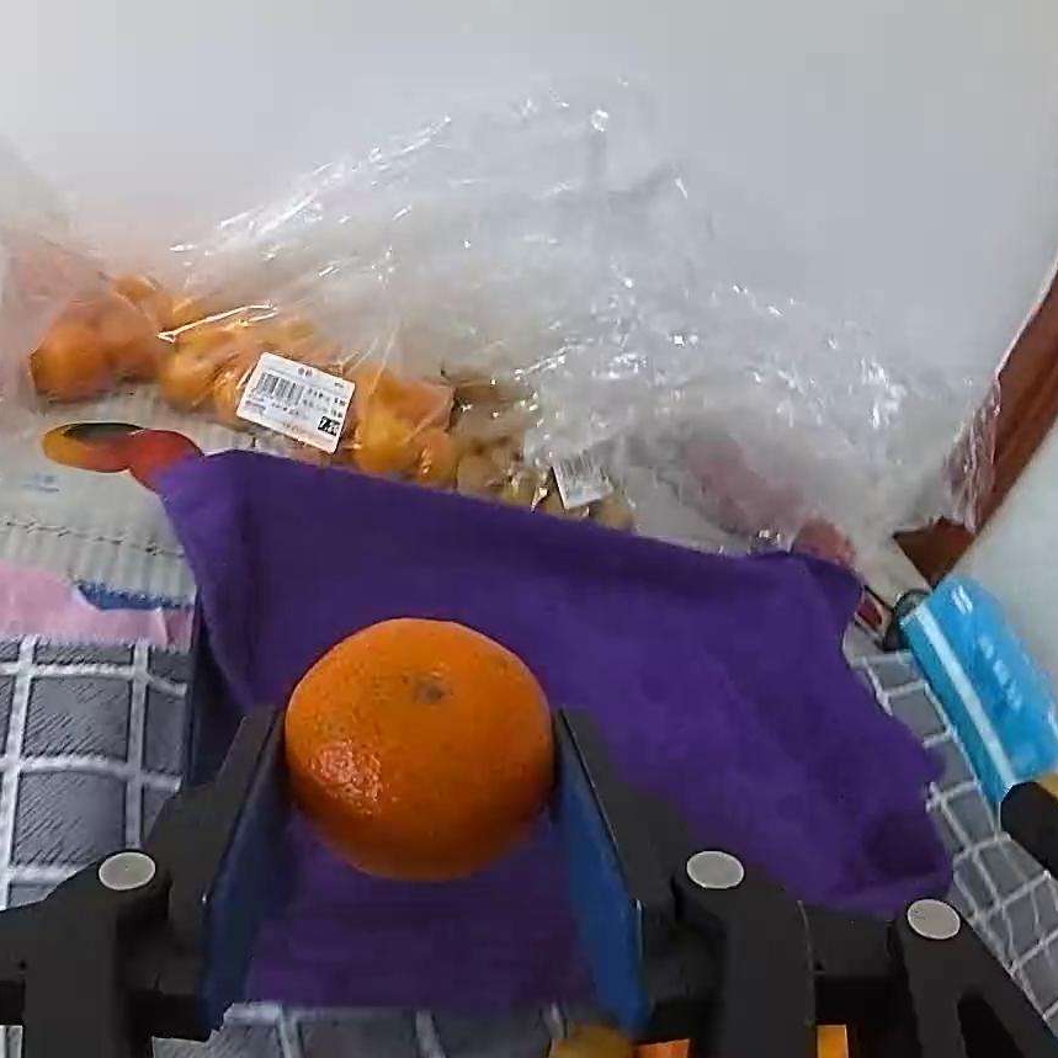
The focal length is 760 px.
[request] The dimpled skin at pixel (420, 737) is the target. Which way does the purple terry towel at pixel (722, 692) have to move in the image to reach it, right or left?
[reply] left
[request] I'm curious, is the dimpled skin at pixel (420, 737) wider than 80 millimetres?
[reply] No
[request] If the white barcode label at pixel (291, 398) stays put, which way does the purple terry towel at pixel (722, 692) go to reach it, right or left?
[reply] left
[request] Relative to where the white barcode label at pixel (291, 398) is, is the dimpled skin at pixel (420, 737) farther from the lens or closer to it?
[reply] closer
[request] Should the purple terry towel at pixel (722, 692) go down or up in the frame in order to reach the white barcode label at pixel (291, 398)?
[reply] up
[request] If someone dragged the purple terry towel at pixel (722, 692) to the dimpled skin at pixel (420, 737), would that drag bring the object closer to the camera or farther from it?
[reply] closer
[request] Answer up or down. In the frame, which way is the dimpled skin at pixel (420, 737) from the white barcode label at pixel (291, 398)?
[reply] down
